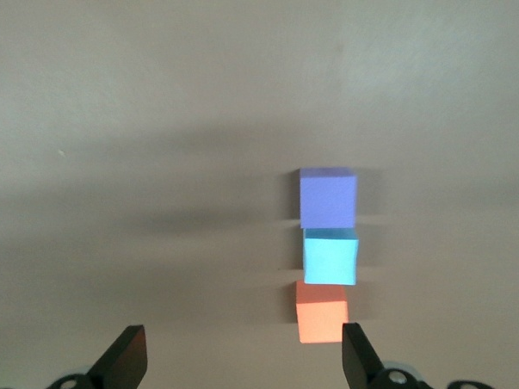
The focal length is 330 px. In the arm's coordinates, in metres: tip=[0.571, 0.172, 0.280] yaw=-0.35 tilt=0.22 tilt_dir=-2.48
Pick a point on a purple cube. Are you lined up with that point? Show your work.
Purple cube: at (328, 196)
Spot straight below the gripper: (280, 190)
Offset right in the picture ≈ 0.056 m
Offset up in the picture ≈ 0.010 m
Picture right, in the arm's axes = (cos(yaw), sin(yaw)) = (cos(-0.35), sin(-0.35)) = (0.939, -0.343)
Picture up, in the arm's axes = (-sin(yaw), cos(yaw)) = (0.343, 0.939)
Move = offset right × picture right + offset up × picture up = 0.056 × (0.939, -0.343) + 0.010 × (0.343, 0.939) = (0.056, -0.010) m
Goal = tip + move = (0.571, 0.172) + (0.056, -0.010) = (0.627, 0.162) m
Distance to move = √(0.056² + (-0.010)²) = 0.057 m
Lined up (within 0.02 m)? 0.057 ≥ 0.02, so no
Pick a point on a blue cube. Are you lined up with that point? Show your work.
Blue cube: at (330, 257)
Spot straight below the gripper: (280, 190)
Offset right in the picture ≈ 0.063 m
Offset up in the picture ≈ -0.067 m
Picture right, in the arm's axes = (cos(yaw), sin(yaw)) = (cos(-0.35), sin(-0.35)) = (0.939, -0.343)
Picture up, in the arm's axes = (-sin(yaw), cos(yaw)) = (0.343, 0.939)
Move = offset right × picture right + offset up × picture up = 0.063 × (0.939, -0.343) + (-0.067) × (0.343, 0.939) = (0.036, -0.085) m
Goal = tip + move = (0.571, 0.172) + (0.036, -0.085) = (0.607, 0.087) m
Distance to move = √(0.036² + (-0.085)²) = 0.092 m
Lined up (within 0.02 m)? 0.092 ≥ 0.02, so no
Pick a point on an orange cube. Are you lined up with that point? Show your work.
Orange cube: at (320, 312)
Spot straight below the gripper: (280, 190)
Offset right in the picture ≈ 0.054 m
Offset up in the picture ≈ -0.143 m
Picture right, in the arm's axes = (cos(yaw), sin(yaw)) = (cos(-0.35), sin(-0.35)) = (0.939, -0.343)
Picture up, in the arm's axes = (-sin(yaw), cos(yaw)) = (0.343, 0.939)
Move = offset right × picture right + offset up × picture up = 0.054 × (0.939, -0.343) + (-0.143) × (0.343, 0.939) = (0.002, -0.153) m
Goal = tip + move = (0.571, 0.172) + (0.002, -0.153) = (0.573, 0.019) m
Distance to move = √(0.002² + (-0.153)²) = 0.153 m
Lined up (within 0.02 m)? 0.153 ≥ 0.02, so no
